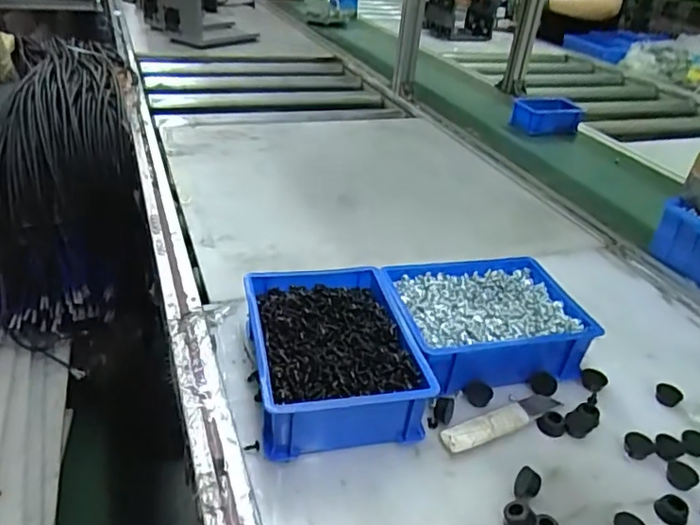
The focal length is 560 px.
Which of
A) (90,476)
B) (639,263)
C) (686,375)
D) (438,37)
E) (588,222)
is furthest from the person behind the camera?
(438,37)

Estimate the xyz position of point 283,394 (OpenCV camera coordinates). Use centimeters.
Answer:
(-5.4, 10.6, 45.4)

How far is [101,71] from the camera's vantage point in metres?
1.156

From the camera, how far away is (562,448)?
0.505 meters

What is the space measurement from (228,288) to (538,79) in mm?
1423

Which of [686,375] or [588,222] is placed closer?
[686,375]

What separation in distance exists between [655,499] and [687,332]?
265 mm

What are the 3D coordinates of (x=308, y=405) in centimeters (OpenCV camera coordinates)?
(-3.2, 11.2, 43.9)

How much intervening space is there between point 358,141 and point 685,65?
1.504m

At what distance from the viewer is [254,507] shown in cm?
43.1

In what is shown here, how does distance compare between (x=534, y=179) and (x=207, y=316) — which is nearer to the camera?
(x=207, y=316)

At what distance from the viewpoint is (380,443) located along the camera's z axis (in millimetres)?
491

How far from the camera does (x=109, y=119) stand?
1.061 metres

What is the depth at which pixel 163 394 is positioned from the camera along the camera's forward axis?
50.05 inches

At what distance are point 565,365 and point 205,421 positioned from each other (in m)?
0.356

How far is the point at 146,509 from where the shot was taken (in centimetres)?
121.7

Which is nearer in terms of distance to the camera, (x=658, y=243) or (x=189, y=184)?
(x=658, y=243)

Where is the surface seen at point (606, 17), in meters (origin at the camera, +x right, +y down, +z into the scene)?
(1.027, -0.982, 2.256)

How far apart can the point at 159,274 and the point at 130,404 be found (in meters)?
0.700

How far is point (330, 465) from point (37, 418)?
710 mm

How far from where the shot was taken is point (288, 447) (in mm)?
469

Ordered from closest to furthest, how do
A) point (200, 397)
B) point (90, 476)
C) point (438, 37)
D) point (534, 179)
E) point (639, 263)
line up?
point (200, 397), point (639, 263), point (534, 179), point (90, 476), point (438, 37)

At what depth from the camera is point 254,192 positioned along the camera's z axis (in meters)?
0.895
